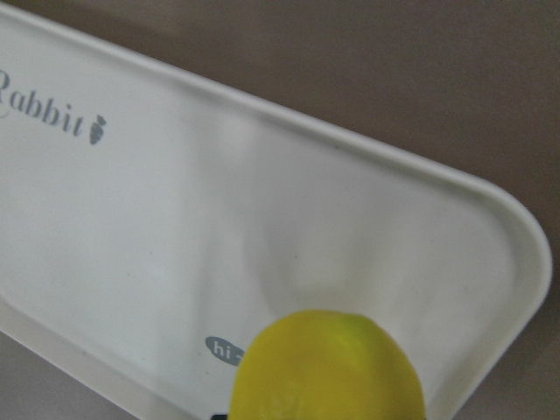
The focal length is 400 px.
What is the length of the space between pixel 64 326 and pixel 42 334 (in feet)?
0.084

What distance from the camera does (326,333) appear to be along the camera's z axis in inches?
5.21

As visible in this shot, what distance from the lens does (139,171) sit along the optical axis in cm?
19.2

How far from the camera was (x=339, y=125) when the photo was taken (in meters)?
0.148

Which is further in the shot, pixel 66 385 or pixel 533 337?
pixel 66 385

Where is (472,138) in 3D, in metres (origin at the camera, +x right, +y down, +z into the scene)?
(0.063, -0.023, 0.133)

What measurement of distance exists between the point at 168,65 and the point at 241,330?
0.131m

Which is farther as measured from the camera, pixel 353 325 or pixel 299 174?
pixel 299 174

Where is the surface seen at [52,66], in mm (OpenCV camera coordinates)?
(-106, -66, 187)

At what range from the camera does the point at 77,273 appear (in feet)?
0.798

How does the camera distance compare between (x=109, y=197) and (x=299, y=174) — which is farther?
(x=109, y=197)

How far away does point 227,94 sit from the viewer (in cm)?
14.8

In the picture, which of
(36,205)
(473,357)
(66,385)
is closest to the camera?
(473,357)

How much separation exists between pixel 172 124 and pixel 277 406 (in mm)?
118

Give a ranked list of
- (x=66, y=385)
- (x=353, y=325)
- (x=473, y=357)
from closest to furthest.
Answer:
(x=353, y=325) → (x=473, y=357) → (x=66, y=385)

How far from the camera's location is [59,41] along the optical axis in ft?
0.588

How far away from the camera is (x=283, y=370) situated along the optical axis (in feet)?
0.420

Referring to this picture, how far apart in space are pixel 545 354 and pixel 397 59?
4.85 inches

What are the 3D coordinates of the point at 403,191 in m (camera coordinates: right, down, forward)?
(0.045, -0.006, 0.147)

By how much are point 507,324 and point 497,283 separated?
0.047 ft

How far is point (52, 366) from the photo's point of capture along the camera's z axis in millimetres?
303

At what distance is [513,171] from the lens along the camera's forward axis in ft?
0.434

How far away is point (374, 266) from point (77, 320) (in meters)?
0.204
